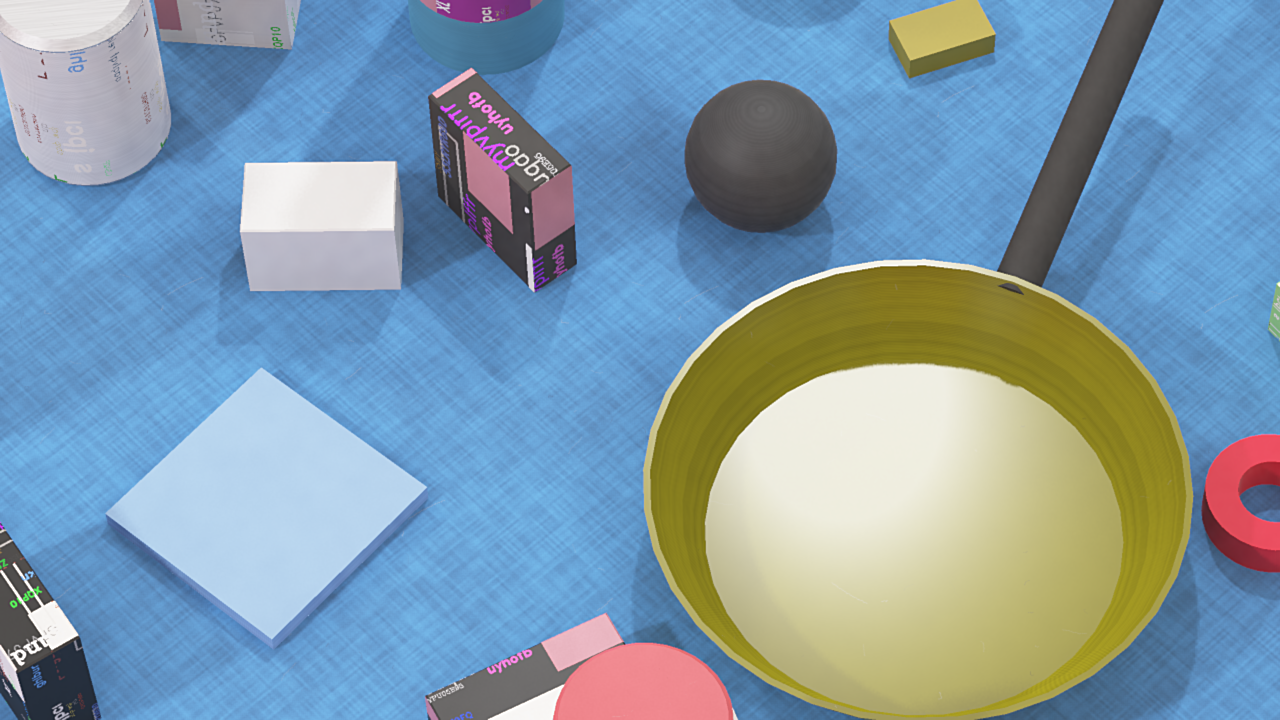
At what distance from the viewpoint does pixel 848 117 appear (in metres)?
1.92

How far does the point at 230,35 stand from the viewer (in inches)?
76.61

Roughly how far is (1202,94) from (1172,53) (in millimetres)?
28

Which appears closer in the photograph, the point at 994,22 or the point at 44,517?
the point at 44,517

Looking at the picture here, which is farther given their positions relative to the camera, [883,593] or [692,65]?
[692,65]

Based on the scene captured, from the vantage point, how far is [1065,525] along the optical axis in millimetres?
1786

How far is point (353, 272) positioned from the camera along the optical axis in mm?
1858

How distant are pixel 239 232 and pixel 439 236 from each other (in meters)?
0.10

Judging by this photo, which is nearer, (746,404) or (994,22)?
(746,404)

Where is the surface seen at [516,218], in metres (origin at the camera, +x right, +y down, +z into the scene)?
(-0.056, -0.065, 1.831)

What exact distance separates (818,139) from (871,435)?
140 millimetres

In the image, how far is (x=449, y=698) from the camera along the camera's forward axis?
5.631ft

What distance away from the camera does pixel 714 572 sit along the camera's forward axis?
177.6 centimetres

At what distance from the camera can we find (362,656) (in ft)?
5.77

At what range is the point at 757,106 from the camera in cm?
183.7

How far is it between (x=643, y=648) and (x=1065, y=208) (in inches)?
14.14

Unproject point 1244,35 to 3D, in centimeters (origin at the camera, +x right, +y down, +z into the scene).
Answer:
(29.3, -15.7, 194.5)
